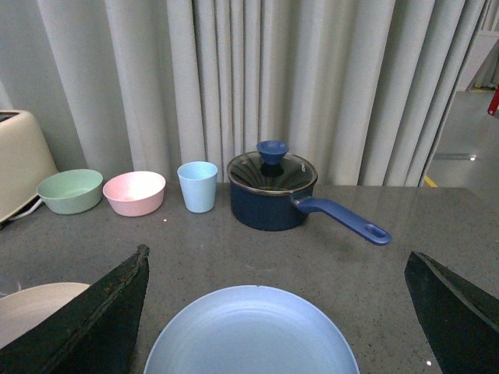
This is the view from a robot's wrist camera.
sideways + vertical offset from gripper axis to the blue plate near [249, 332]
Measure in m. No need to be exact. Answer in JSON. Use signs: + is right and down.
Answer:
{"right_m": -0.01, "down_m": 0.28}
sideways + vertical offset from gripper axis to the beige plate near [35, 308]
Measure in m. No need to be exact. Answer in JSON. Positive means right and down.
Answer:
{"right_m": -0.28, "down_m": 0.26}
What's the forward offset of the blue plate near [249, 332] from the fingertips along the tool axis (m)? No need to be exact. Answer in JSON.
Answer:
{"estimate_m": 0.17}
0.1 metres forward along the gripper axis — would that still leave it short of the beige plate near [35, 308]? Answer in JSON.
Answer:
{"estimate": true}
